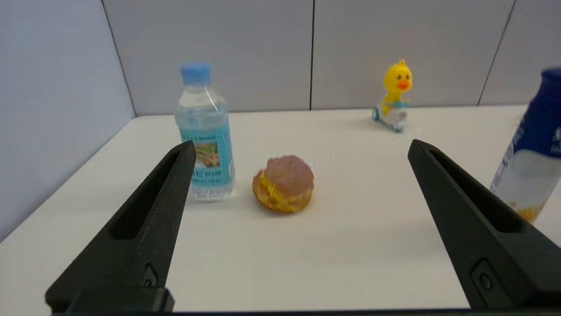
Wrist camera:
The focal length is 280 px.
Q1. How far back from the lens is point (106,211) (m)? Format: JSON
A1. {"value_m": 0.367}

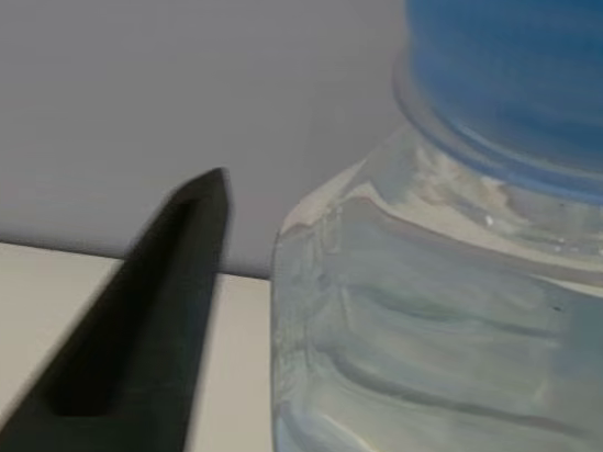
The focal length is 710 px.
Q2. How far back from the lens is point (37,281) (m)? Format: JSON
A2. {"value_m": 0.273}

